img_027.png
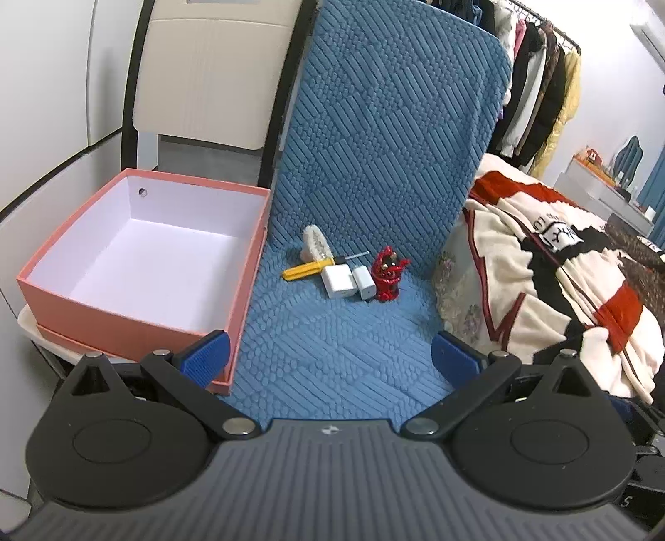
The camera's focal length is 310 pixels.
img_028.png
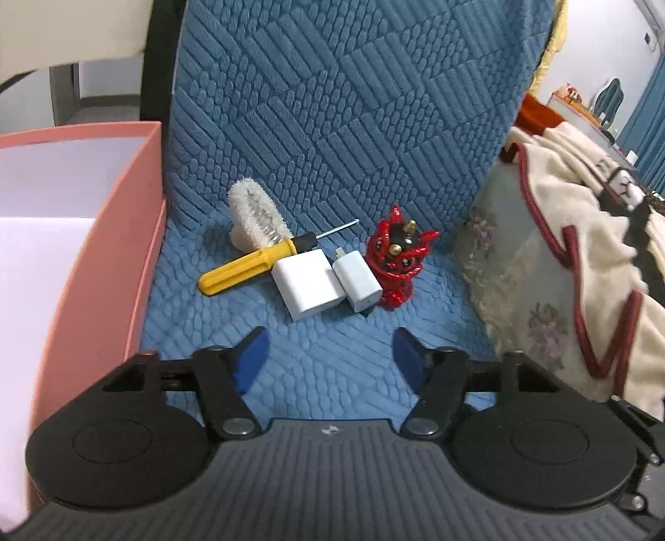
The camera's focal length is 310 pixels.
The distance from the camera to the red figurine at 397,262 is 287 mm.
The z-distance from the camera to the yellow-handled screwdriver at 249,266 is 277 mm.
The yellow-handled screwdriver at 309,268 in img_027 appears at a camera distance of 563 mm.
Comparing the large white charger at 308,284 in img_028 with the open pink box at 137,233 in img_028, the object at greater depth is the large white charger.
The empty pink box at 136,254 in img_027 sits 501 mm from the camera.
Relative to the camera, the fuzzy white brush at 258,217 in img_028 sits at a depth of 276 mm.
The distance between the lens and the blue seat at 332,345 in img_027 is 480 mm.
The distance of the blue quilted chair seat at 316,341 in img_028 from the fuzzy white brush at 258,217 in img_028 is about 122 mm.
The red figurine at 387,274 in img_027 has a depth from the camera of 558 mm.
